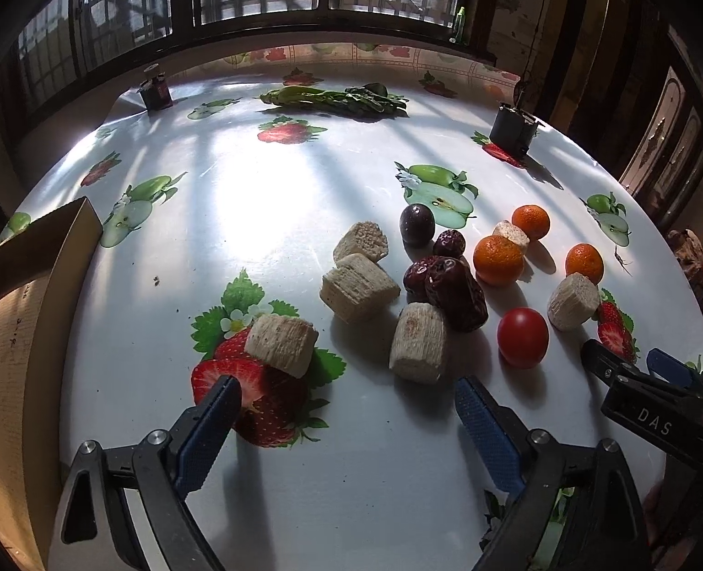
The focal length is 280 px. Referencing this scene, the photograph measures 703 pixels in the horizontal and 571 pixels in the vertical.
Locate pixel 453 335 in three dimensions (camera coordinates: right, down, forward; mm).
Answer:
(54, 26, 142)

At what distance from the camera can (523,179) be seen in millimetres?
262

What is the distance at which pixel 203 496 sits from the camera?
8.4 cm

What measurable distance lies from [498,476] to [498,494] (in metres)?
0.05

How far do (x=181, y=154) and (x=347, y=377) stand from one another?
11.06 inches

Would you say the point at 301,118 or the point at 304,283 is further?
the point at 301,118

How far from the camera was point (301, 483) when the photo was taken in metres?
0.09

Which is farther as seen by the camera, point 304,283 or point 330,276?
point 304,283

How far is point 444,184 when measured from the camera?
22.8cm

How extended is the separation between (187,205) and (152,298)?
0.285 ft

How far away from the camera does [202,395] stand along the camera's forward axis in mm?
112

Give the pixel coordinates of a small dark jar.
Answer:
(155, 90)

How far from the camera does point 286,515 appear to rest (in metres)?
0.09

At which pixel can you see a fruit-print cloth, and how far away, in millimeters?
(281, 195), 196 millimeters

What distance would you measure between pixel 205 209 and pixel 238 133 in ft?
0.46

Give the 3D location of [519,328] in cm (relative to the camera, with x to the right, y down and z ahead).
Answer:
(8.4, 2.1, 12.2)

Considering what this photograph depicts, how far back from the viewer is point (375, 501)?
0.300 ft

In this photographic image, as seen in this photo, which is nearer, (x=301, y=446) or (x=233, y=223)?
(x=301, y=446)

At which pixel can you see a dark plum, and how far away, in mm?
(416, 223), 163 mm

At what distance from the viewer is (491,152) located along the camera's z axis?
0.29 m

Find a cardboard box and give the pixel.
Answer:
[24,309]

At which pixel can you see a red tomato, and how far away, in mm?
[522, 337], 119 mm
